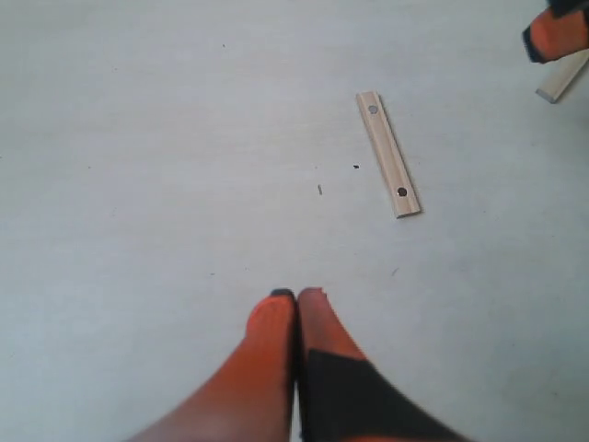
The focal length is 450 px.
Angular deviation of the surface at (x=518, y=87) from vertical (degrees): 90
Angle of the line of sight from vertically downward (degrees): 20
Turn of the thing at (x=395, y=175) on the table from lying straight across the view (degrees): 77
